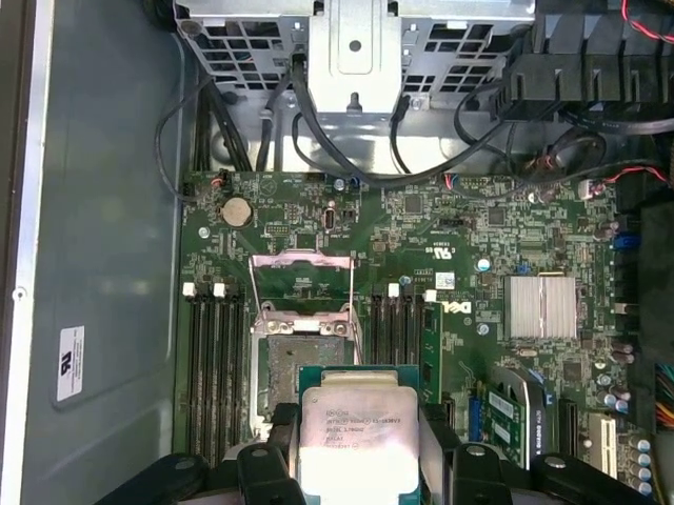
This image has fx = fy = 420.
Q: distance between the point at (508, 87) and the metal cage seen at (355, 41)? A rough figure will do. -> About 0.09 meters.
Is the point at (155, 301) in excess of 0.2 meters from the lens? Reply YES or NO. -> YES.
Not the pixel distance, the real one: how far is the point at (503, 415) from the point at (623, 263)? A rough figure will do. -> About 0.14 meters.
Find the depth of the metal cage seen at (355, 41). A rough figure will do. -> About 0.22 meters.
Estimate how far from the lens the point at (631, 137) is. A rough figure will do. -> About 0.28 meters.
